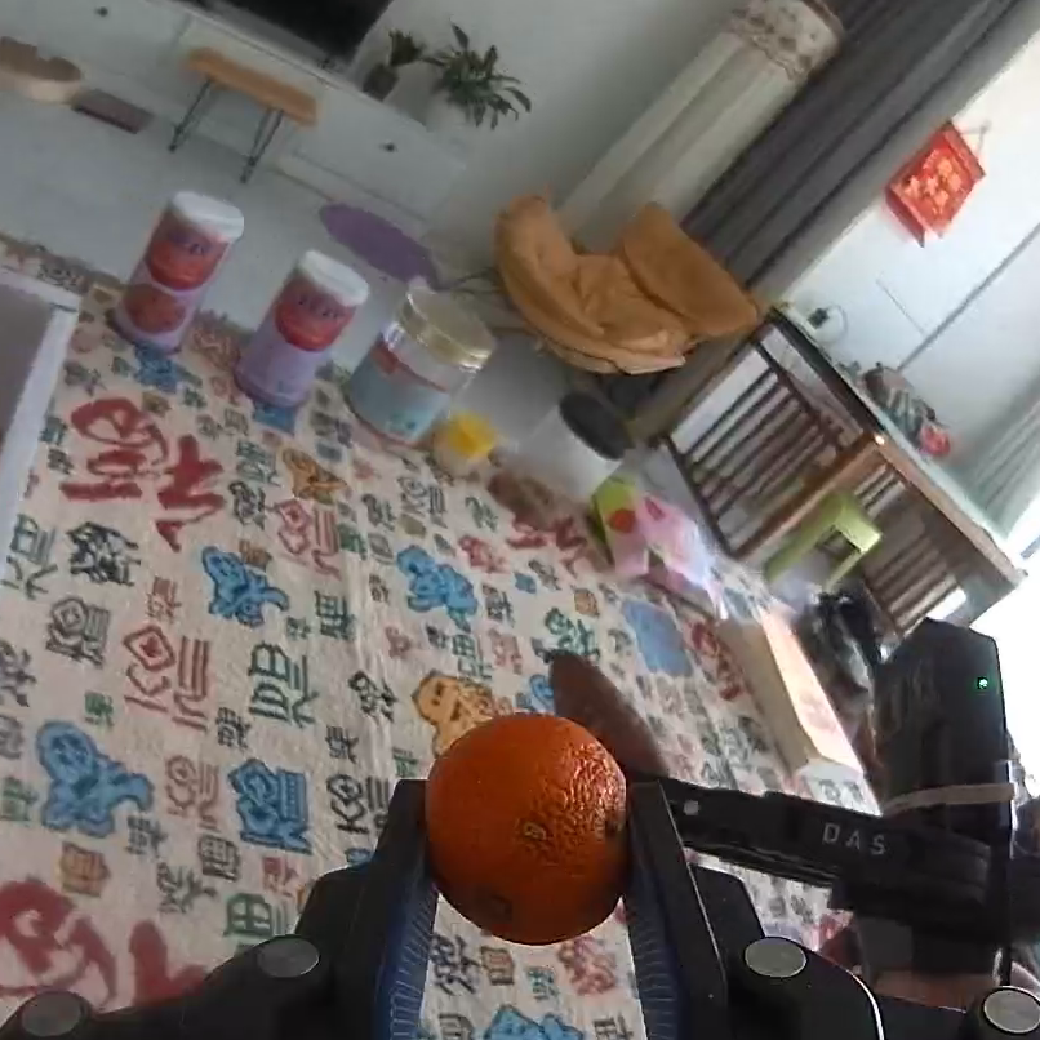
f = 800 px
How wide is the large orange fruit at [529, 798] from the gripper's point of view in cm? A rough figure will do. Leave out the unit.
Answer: 3
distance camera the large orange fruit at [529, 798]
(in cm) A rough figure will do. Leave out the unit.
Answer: 11
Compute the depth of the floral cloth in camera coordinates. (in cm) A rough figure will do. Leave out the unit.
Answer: 47
